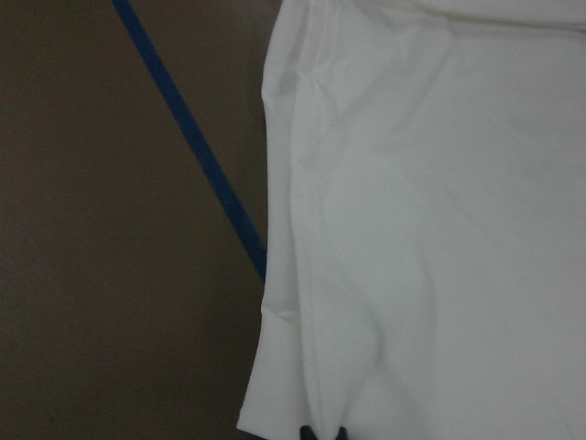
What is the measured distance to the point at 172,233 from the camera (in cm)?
22.7

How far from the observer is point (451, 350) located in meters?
0.195

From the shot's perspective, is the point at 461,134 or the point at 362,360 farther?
the point at 461,134

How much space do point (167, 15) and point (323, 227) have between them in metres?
0.165

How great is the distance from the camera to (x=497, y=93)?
23.0 cm

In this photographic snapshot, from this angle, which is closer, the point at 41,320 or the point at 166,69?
the point at 41,320

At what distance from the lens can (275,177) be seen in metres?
0.214

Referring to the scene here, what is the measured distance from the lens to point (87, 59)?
257 millimetres

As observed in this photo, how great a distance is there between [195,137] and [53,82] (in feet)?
0.324

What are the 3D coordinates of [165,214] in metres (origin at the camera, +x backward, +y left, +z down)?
(-0.230, 0.069, -0.004)

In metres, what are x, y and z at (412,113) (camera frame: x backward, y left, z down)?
(-0.233, -0.065, -0.060)

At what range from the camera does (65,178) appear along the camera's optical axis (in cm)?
24.1

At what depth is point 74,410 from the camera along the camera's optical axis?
21.1cm

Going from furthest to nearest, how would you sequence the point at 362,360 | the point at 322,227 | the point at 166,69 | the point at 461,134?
the point at 166,69
the point at 461,134
the point at 322,227
the point at 362,360

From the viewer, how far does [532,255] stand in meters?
0.210

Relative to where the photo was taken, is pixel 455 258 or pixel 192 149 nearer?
pixel 455 258

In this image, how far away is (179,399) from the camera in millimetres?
209

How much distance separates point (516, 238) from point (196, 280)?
16.4 centimetres

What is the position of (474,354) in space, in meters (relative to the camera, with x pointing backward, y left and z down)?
(-0.196, -0.083, 0.061)

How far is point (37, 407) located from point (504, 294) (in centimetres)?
23.8

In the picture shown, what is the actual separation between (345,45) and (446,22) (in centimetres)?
5.8

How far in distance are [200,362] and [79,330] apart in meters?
0.067

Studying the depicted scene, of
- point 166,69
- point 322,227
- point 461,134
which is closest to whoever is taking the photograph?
point 322,227
